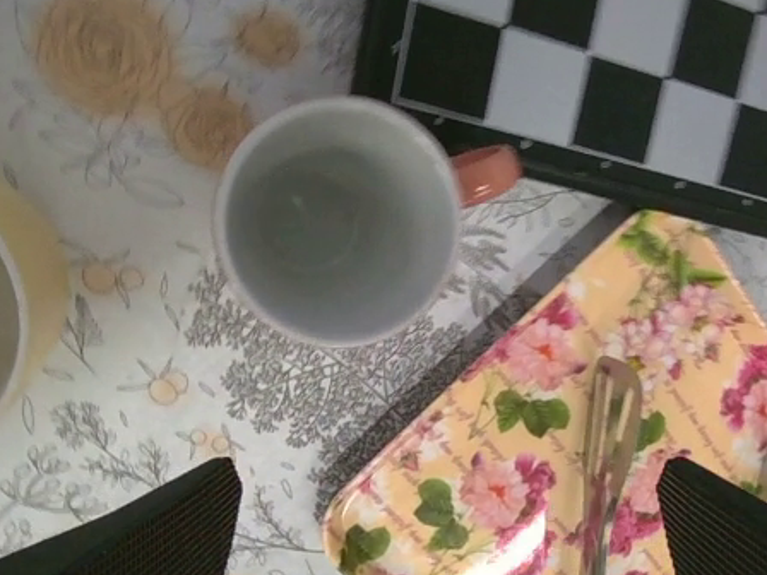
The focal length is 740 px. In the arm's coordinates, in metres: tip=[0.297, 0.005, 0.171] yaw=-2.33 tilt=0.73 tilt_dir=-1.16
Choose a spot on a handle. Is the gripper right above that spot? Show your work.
Handle: pixel (487, 168)
Where the gripper would land: (328, 340)
Offset right in the image ≈ 0.041 m
Offset up in the image ≈ 0.063 m
Image right, in the arm's axes = (cos(yaw), sin(yaw)) = (cos(-2.33), sin(-2.33)) = (-0.688, -0.725)
Image up, in the arm's axes = (-sin(yaw), cos(yaw)) = (0.725, -0.688)
Move = offset right × image right + offset up × image up = 0.041 × (-0.688, -0.725) + 0.063 × (0.725, -0.688) = (0.017, -0.073) m
Goal = tip + move = (0.297, 0.005) + (0.017, -0.073) = (0.314, -0.068) m
Distance to move = √(0.017² + (-0.073)²) = 0.075 m
Lined up (within 0.02 m)? 0.075 ≥ 0.02, so no
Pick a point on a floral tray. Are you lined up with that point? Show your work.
Floral tray: pixel (451, 526)
Where the gripper would land: (328, 340)
Offset right in the image ≈ 0.051 m
Offset up in the image ≈ -0.086 m
Image right, in the arm's axes = (cos(yaw), sin(yaw)) = (cos(-2.33), sin(-2.33)) = (-0.688, -0.725)
Image up, in the arm's axes = (-sin(yaw), cos(yaw)) = (0.725, -0.688)
Move = offset right × image right + offset up × image up = 0.051 × (-0.688, -0.725) + (-0.086) × (0.725, -0.688) = (-0.097, 0.022) m
Goal = tip + move = (0.297, 0.005) + (-0.097, 0.022) = (0.200, 0.027) m
Distance to move = √((-0.097)² + 0.022²) = 0.099 m
Lined up (within 0.02 m)? 0.099 ≥ 0.02, so no
